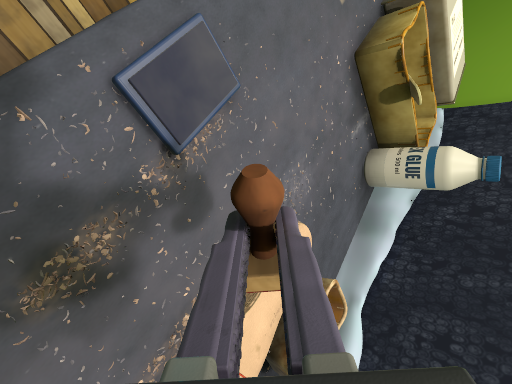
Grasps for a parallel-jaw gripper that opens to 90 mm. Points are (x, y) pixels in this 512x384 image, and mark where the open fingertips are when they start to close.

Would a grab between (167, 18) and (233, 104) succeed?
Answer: Yes

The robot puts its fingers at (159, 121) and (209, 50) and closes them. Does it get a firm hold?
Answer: No

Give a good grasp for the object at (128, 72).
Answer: [[148, 29], [215, 128]]

